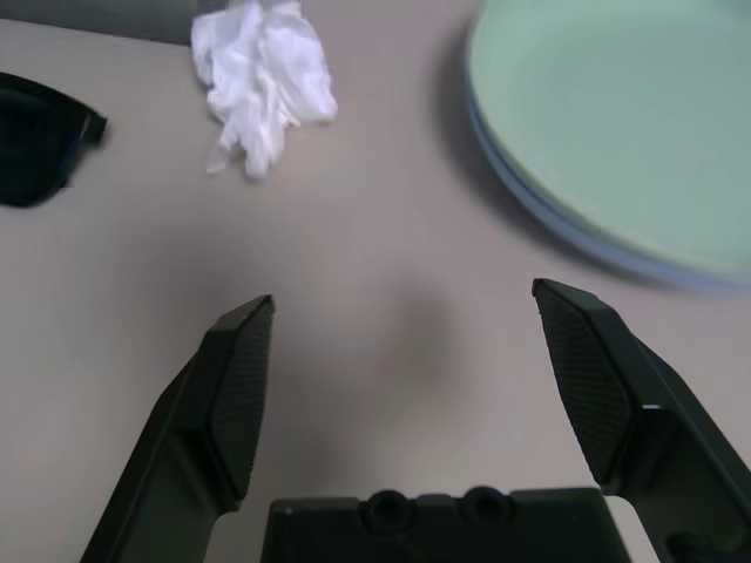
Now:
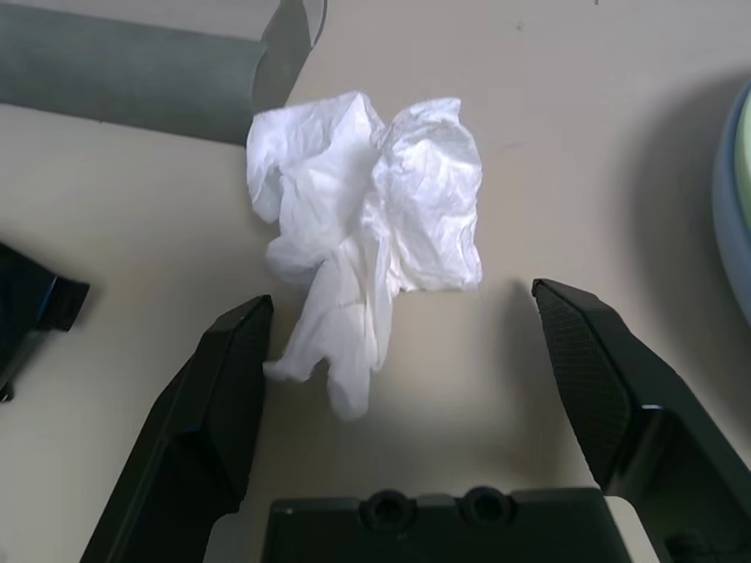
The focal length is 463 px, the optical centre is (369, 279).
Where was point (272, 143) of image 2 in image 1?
[207, 36]
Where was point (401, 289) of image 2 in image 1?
[290, 123]
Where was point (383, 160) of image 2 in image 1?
[262, 37]
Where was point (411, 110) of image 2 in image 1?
[272, 10]
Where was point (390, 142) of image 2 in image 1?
[264, 27]
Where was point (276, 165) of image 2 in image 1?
[209, 50]
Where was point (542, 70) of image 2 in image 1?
out of view
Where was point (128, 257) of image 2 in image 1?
[127, 111]
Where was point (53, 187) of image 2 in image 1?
[75, 74]
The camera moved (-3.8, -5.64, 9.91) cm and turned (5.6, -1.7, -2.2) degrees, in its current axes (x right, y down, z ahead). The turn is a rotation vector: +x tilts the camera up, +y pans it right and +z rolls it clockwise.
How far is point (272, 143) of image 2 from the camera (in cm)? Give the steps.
Same point in image 1: (207, 36)
Lens distortion: small
Corrected for the turn = (207, 36) rotated by (-5.6, 1.7, 2.2) degrees = (237, 88)
Parallax in y = 88 − 143 = -55 px
Pixels from centre = 88 − 279 = -191 px
Depth = (focal length × move down − pixels from centre × move ahead) ÷ parallax = (463 × (-5.64) − (-191) × 9.91) ÷ (-55) = (-2611.32 − (-1892.81)) ÷ (-55) = -718.51 ÷ (-55) = 13.1 cm
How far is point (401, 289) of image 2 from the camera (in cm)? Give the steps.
Same point in image 1: (290, 123)
Lens distortion: small
Corrected for the turn = (290, 123) rotated by (-5.6, 1.7, 2.2) degrees = (311, 170)
Parallax in y = 170 − 289 = -119 px
Pixels from centre = 170 − 279 = -109 px
Depth = (focal length × move down − pixels from centre × move ahead) ÷ parallax = (463 × (-5.64) − (-109) × 9.91) ÷ (-119) = (-2611.32 − (-1080.19)) ÷ (-119) = -1531.13 ÷ (-119) = 12.9 cm
